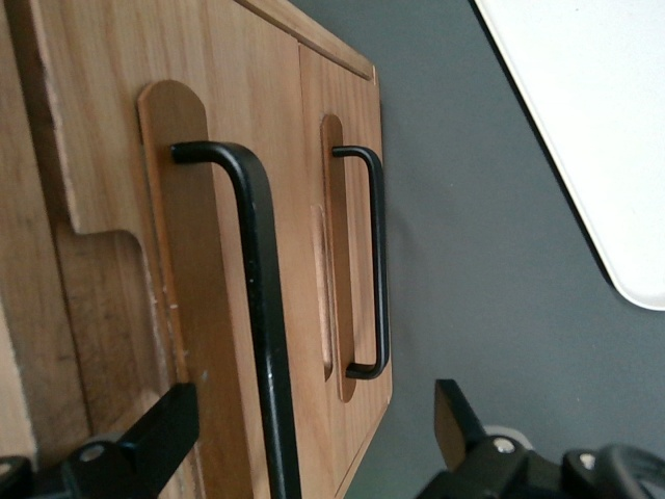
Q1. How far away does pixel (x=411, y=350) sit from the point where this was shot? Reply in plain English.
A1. About 16.8 in.

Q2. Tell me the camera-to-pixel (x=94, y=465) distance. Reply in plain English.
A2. I'd estimate 3.7 in.

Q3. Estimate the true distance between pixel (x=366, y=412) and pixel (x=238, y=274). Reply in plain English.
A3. Somewhere around 9.2 in.

